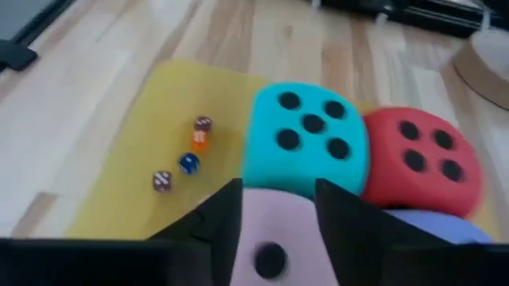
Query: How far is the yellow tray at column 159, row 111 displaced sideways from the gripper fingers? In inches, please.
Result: left 4.2 inches
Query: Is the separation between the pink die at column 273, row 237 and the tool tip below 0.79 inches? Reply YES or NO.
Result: NO
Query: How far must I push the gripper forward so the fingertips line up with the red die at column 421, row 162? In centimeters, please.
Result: 5.7 centimeters
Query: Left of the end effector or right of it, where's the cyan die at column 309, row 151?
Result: right
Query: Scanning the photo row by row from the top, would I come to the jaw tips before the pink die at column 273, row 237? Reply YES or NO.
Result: YES
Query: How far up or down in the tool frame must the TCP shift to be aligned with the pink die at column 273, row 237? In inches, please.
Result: down 1.3 inches
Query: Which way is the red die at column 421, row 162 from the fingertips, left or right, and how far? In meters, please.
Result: right 0.097 meters
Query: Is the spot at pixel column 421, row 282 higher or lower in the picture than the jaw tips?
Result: lower
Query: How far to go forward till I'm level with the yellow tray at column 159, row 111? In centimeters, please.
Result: 15.4 centimeters
